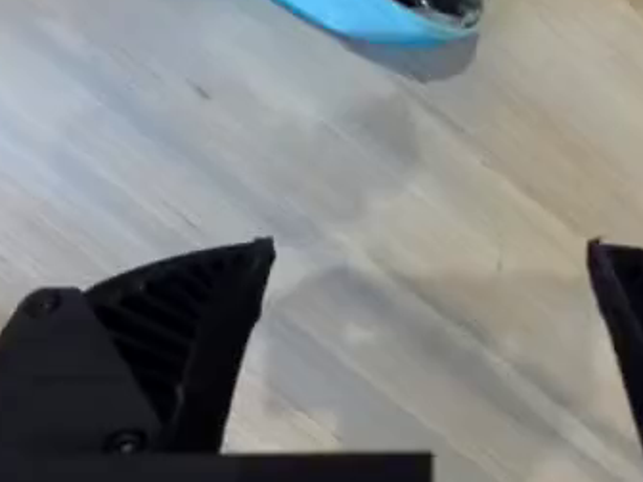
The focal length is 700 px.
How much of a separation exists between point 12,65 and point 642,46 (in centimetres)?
37.5

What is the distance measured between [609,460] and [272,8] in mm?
341

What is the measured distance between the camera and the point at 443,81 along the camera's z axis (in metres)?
0.415

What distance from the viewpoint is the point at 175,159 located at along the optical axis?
42.0 centimetres

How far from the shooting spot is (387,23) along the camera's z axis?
0.338 m

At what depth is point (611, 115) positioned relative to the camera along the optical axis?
41.3 centimetres

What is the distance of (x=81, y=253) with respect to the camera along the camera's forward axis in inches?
16.63

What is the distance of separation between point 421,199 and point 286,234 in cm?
8.3

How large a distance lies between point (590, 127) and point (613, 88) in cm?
2.9

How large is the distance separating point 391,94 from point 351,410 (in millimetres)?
189

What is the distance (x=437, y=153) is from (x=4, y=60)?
25.3 centimetres

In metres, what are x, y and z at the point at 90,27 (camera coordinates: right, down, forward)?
(-0.131, -0.124, 0.420)

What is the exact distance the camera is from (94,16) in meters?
0.420

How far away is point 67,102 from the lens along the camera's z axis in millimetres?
421

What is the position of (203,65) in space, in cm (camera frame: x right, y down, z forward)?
(-6.8, -10.3, 41.9)

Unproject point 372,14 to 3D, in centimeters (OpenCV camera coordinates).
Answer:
(2.5, -11.1, 33.7)

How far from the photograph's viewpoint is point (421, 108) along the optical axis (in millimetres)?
416

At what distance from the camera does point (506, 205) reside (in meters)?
0.416
